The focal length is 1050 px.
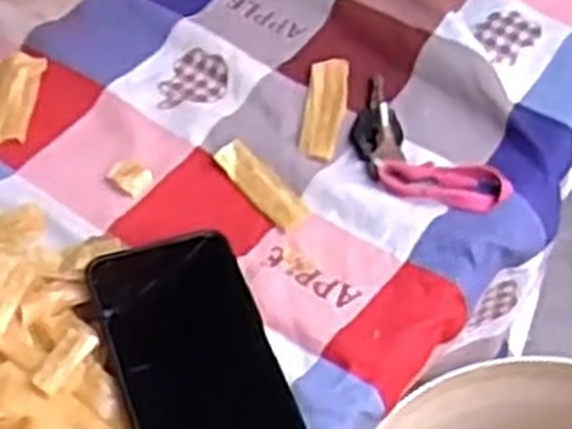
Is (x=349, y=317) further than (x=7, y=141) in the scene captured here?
No

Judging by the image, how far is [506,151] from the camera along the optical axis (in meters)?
0.60

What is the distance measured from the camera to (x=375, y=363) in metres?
0.53

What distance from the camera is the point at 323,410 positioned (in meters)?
0.51

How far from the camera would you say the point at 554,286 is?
3.102 ft

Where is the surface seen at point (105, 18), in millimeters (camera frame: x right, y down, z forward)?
(-114, -124, 683)

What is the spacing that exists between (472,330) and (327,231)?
12.4cm

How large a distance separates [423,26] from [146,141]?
18.3 centimetres

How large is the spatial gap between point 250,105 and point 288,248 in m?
0.11

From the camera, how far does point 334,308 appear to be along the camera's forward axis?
0.55 m

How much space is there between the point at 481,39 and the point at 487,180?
115mm

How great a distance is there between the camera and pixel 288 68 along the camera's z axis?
2.128 feet

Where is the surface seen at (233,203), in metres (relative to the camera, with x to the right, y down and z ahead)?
(-0.029, -0.006, 0.595)

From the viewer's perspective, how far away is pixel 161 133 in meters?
0.63

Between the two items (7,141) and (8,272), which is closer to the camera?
(8,272)

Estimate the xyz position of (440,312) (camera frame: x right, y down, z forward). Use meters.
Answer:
(0.081, 0.052, 0.547)

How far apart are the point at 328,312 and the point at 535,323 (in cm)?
43.0

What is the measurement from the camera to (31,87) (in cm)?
65.4

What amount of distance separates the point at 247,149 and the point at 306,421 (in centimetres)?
17.6

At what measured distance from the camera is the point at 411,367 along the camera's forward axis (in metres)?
0.54
